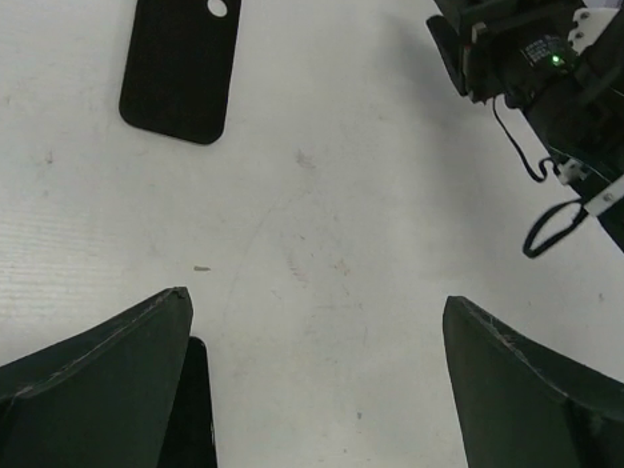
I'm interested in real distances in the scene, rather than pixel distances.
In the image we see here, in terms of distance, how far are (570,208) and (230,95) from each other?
45.4cm

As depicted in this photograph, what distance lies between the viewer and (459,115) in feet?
1.837

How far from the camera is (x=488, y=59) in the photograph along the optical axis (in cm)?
42.5

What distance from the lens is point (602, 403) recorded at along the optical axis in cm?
7.2

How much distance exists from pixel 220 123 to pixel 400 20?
0.792 ft

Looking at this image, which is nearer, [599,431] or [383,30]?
[599,431]

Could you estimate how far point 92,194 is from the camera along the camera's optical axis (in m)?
0.361

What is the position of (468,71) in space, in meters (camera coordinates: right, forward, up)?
(0.131, 0.433, 0.135)

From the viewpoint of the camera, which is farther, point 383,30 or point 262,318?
point 383,30

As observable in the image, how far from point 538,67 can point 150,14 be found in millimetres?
291

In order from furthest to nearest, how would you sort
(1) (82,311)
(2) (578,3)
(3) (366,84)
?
1. (3) (366,84)
2. (2) (578,3)
3. (1) (82,311)

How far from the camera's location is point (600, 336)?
2.104 ft

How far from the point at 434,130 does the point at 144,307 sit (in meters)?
0.458

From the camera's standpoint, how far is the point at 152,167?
15.15 inches

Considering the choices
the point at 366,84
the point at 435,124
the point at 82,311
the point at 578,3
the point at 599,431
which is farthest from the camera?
the point at 435,124

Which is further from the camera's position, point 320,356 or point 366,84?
point 366,84

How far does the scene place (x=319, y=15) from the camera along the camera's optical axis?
0.481 meters

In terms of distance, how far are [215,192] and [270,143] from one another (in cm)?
6.6

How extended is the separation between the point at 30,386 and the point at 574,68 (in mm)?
389

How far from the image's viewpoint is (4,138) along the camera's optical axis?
1.111 ft

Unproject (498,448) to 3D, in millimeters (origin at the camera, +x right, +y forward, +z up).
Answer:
(36, 98, -41)

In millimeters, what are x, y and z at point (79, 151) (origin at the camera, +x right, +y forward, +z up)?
(-157, 361, 56)

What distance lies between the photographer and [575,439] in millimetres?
66
